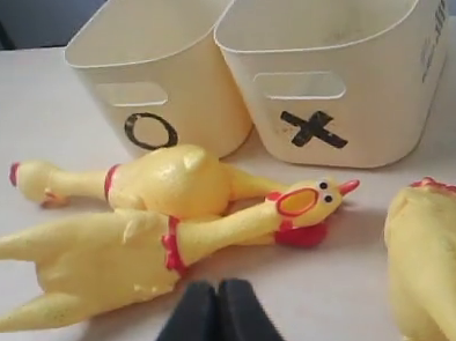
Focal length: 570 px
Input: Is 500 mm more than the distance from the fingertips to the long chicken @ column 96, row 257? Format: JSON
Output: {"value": true}
